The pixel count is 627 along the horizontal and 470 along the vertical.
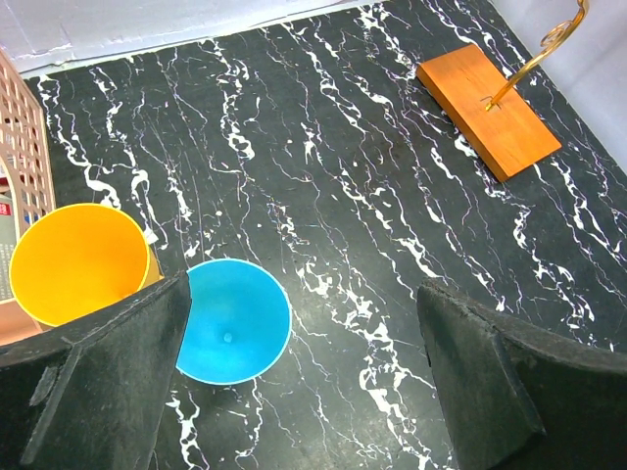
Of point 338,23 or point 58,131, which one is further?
point 338,23

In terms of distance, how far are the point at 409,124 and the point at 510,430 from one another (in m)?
0.52

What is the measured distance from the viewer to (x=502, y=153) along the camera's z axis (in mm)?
533

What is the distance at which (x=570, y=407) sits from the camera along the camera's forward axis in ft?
0.20

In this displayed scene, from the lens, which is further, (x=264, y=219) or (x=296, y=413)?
(x=264, y=219)

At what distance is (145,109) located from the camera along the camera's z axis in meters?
0.48

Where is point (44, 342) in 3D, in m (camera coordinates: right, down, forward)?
(-0.056, 0.022, 0.081)

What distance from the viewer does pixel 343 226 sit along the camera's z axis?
47.1 cm

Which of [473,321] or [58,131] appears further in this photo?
[58,131]

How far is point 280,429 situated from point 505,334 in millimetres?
345

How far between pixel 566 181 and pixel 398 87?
28.7 cm

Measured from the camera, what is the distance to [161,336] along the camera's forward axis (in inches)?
4.74

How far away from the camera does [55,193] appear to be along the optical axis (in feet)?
1.38

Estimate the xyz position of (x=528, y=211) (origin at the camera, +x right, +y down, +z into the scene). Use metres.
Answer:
(0.310, -0.036, 0.531)

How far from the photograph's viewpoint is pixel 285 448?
0.37 meters

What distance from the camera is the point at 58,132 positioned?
1.471ft

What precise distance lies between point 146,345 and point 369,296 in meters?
0.36

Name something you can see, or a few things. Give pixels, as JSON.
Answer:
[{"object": "orange glass", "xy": [80, 262]}, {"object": "blue glass", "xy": [233, 318]}]
